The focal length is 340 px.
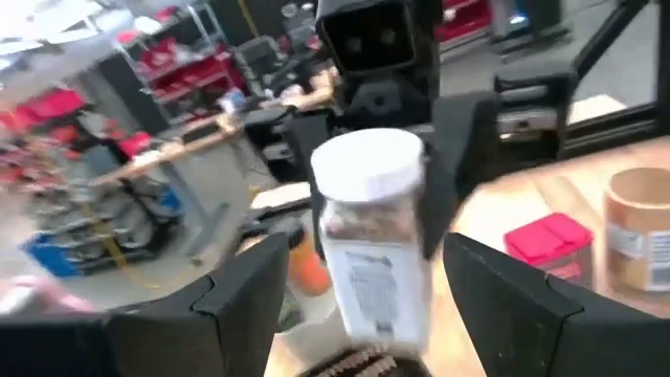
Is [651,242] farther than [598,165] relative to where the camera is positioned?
No

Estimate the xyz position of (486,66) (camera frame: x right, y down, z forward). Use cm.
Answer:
(153.1, -128.7, 347.0)

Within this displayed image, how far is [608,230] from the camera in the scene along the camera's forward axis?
0.302 m

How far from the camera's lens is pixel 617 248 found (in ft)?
0.986

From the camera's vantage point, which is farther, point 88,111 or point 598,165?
point 88,111

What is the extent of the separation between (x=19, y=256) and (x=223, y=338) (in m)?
4.385

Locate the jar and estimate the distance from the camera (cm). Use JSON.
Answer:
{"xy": [372, 236], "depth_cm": 13.6}

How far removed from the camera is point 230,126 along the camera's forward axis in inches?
79.91

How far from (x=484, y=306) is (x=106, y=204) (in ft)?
9.939

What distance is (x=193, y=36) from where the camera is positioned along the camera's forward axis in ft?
13.818

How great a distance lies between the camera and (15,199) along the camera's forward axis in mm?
2648

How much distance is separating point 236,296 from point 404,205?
0.261 ft

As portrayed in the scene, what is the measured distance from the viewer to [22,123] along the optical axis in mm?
2241

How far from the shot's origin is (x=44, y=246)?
2.904 m

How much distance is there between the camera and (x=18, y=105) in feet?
7.296

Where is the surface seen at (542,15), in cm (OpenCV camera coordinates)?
(201.0, -172.7, 328.4)

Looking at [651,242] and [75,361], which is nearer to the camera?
[75,361]

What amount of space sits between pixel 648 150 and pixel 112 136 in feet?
9.160
